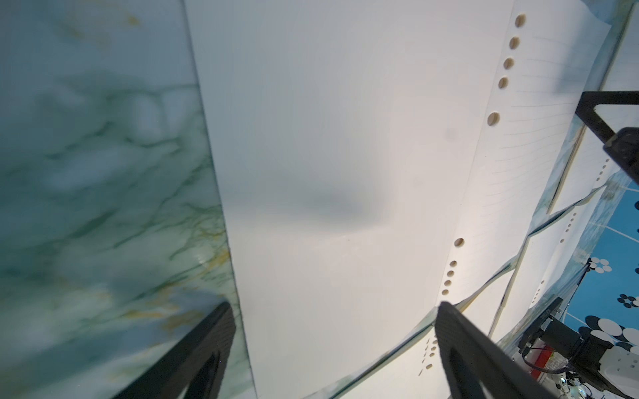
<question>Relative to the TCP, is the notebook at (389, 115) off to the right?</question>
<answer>Yes.</answer>
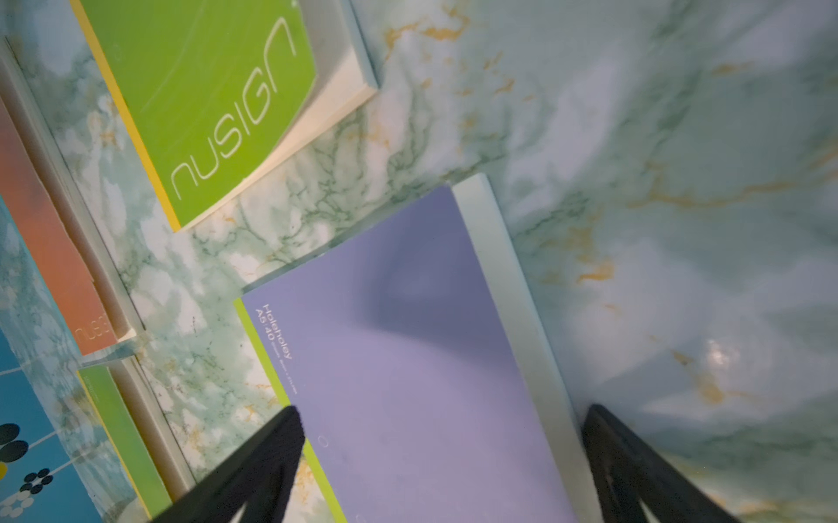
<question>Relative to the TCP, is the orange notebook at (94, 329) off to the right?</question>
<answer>No.</answer>
